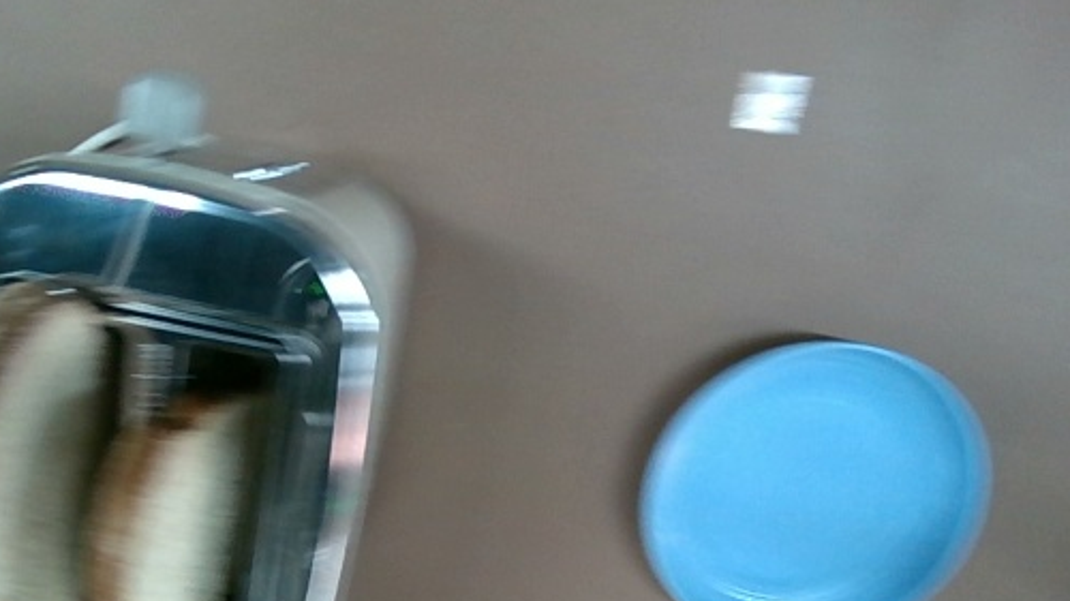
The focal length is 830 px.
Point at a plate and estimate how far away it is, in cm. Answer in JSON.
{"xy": [820, 484], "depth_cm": 50.3}
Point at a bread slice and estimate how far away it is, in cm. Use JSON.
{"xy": [1, 437], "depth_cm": 24.9}
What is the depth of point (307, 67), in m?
0.431
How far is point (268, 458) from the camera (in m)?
0.315
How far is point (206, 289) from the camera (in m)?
0.286
